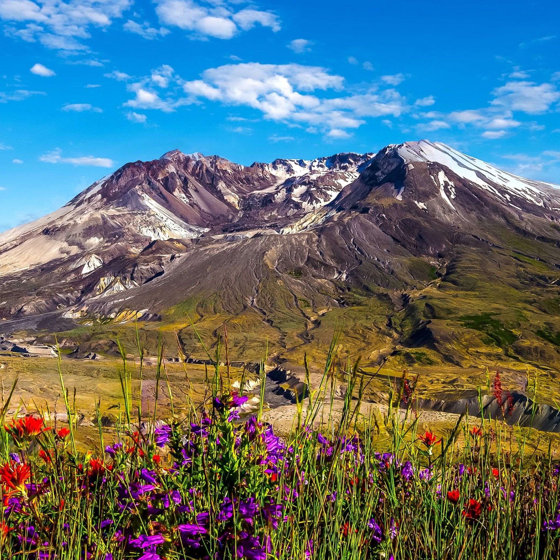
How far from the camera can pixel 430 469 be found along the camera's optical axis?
3.67 metres

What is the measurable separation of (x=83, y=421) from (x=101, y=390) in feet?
50.4

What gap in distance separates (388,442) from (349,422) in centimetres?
283

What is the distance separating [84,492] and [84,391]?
65036mm

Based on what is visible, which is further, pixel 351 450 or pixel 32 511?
pixel 351 450

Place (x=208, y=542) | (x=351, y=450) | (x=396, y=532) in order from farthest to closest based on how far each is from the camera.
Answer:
1. (x=351, y=450)
2. (x=396, y=532)
3. (x=208, y=542)

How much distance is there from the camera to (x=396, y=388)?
3870 millimetres

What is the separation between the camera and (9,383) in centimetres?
6975

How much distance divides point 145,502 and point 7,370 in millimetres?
80511

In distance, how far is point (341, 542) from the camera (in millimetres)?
2866

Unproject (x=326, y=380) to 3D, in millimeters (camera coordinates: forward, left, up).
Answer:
(3078, -268, -583)

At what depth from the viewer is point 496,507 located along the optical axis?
11.2ft

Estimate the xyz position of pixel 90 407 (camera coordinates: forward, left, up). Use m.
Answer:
(57.19, 20.21, -13.70)

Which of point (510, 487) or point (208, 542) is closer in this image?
point (208, 542)

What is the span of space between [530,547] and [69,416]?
9.87 ft

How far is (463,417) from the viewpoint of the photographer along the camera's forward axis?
3.14 metres

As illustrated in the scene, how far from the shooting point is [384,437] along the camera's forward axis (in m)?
8.12

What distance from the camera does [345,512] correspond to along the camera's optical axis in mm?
3498

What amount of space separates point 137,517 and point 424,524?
163cm

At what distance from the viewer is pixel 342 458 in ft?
11.5

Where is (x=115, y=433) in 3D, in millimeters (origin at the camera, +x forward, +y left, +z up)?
(4995, 1533, -1444)

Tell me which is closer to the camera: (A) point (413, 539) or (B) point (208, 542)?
(B) point (208, 542)

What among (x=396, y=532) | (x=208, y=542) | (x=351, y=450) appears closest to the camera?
(x=208, y=542)
